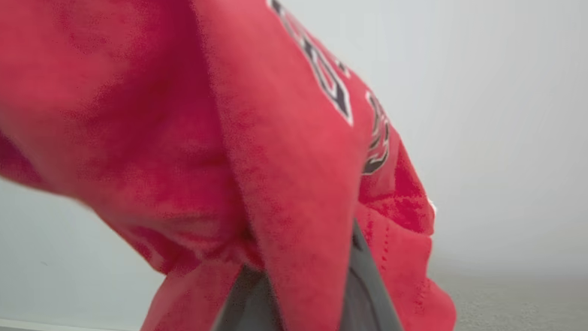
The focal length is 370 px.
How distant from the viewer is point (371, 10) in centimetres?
44.6

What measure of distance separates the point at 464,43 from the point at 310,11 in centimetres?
20.0

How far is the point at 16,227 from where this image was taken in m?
0.559

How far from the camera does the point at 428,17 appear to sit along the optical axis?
44.6 centimetres

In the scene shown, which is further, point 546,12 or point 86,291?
point 86,291

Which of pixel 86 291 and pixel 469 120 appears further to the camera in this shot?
pixel 86 291

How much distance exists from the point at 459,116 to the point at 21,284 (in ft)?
2.361

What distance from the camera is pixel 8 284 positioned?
596 mm

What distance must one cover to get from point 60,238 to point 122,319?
169 millimetres

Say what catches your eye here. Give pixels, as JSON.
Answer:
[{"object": "lifted clothing", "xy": [226, 170]}]

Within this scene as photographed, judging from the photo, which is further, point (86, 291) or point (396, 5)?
point (86, 291)

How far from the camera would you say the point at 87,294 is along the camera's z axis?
1.970ft

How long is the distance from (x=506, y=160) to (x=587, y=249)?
0.230m

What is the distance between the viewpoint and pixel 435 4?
441 millimetres

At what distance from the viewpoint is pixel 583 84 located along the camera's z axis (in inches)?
18.38

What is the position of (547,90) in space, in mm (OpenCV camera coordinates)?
(342, -102, 471)

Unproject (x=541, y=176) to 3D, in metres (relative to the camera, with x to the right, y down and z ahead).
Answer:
(0.364, 0.015, 0.515)

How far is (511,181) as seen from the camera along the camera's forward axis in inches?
20.45
